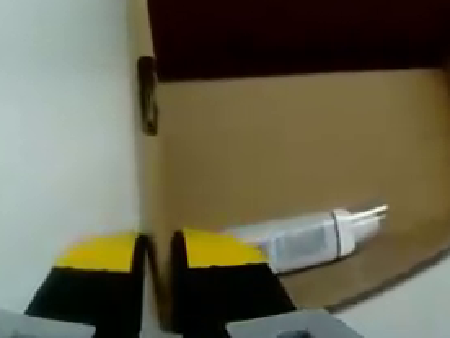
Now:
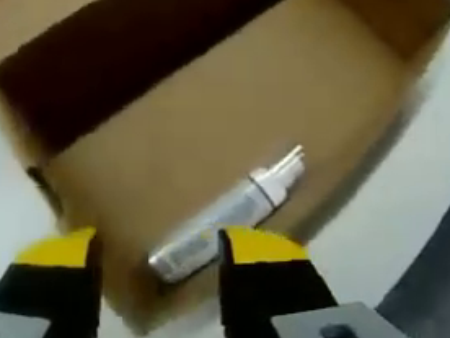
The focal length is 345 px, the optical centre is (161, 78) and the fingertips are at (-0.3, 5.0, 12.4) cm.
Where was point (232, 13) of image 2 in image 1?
[366, 51]
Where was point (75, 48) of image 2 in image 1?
out of view
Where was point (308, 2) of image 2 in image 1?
[427, 85]
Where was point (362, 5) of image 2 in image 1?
out of view
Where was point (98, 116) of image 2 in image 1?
[214, 72]
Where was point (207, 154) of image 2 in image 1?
[296, 167]
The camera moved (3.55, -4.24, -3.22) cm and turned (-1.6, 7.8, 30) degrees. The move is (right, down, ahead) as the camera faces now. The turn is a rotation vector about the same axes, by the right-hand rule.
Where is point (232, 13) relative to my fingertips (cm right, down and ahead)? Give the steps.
Same point in image 1: (366, 51)
Lens distortion: too large to triangulate
Depth by eye ≈ 28.0 cm
Right of the camera ≈ 5.9 cm
Down from the camera ≈ -5.4 cm
Offset = (right, down, depth) - fingertips = (5.9, -5.4, 28.0) - (-0.3, 5.0, 12.4) = (6.2, -10.4, 15.6) cm
Would closing now pinch that exact spot? no
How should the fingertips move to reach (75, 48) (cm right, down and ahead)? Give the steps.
Same point in image 1: out of view, so can't triangulate
Depth by eye ≈ 20.2 cm
Right of the camera = (x - centre x) * depth / focal length = (75 - 161) * 20.2 / 345 = -5.0 cm
Down from the camera = (y - centre y) * depth / focal length = (48 - 78) * 20.2 / 345 = -1.8 cm
Offset = (right, down, depth) - fingertips = (-5.0, -1.8, 20.2) - (-0.3, 5.0, 12.4) = (-4.7, -6.8, 7.8) cm
Would closing now pinch that exact spot? no
